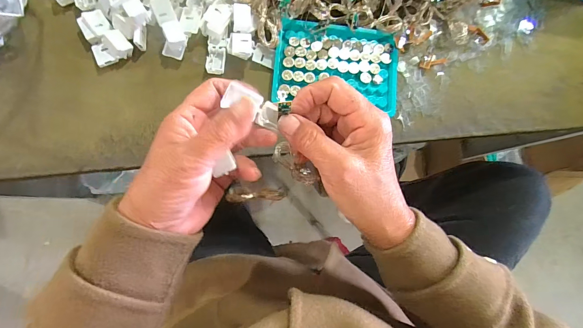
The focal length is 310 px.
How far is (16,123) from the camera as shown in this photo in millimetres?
301

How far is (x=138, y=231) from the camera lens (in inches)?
7.96

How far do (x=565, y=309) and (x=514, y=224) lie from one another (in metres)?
1.177

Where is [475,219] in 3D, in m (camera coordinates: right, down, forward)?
(0.257, 0.077, 0.437)

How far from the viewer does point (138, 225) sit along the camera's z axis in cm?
20.2

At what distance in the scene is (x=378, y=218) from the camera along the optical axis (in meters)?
0.229

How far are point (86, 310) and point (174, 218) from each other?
0.252 ft

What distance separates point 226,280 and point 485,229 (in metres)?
0.353

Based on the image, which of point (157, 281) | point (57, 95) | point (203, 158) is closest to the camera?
point (203, 158)

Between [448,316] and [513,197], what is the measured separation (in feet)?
0.843

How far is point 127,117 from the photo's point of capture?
310mm

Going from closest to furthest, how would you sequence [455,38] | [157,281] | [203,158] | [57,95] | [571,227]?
[203,158] < [157,281] < [57,95] < [455,38] < [571,227]

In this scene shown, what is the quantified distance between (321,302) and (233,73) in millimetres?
237

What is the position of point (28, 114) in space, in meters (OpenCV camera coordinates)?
(-0.253, -0.047, 0.302)

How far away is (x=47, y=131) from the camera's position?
302mm

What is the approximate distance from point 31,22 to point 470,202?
0.567 m

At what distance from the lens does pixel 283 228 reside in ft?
3.312

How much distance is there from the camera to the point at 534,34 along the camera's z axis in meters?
0.366

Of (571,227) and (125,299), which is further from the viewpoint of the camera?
(571,227)

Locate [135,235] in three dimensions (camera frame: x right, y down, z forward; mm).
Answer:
(-101, 46, 202)

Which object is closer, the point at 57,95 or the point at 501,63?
the point at 57,95

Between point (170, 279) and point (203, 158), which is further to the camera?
point (170, 279)

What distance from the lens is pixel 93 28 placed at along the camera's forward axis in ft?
1.006
